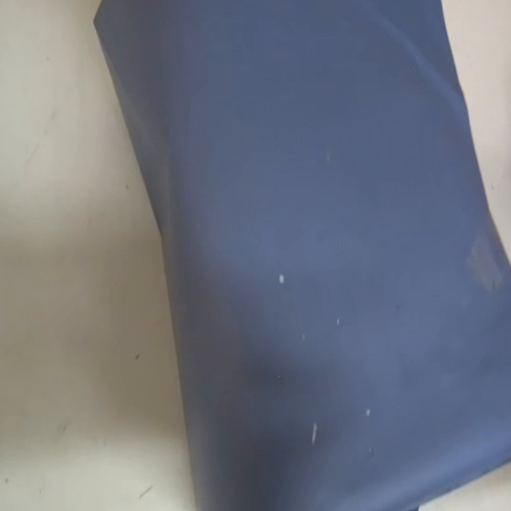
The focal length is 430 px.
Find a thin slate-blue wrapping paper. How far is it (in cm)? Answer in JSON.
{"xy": [370, 375], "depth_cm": 15.6}
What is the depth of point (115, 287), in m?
0.197
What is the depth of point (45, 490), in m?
0.171
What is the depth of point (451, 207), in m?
0.189
